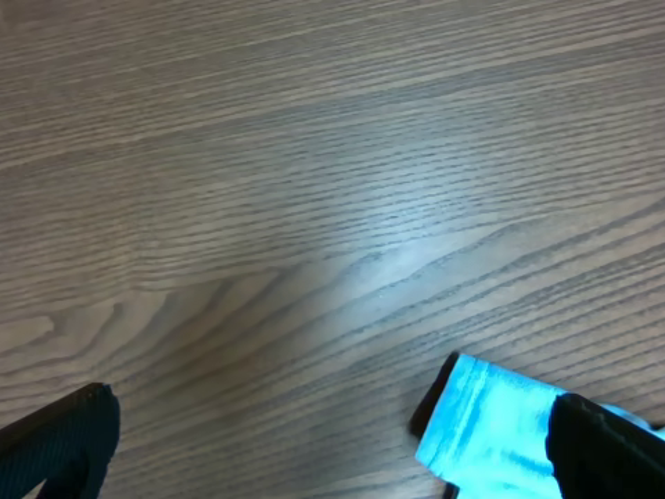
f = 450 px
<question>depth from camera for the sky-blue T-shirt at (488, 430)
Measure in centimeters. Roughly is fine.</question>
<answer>22 centimeters</answer>
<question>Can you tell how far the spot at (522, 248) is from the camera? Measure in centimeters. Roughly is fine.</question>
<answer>25 centimeters</answer>
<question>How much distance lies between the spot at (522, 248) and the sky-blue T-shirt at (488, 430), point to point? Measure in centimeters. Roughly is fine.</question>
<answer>10 centimeters</answer>
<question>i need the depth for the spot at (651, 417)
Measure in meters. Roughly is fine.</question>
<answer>0.25 meters</answer>
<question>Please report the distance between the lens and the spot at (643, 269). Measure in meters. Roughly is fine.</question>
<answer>0.25 meters</answer>
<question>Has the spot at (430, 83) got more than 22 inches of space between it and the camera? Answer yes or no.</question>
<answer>no</answer>
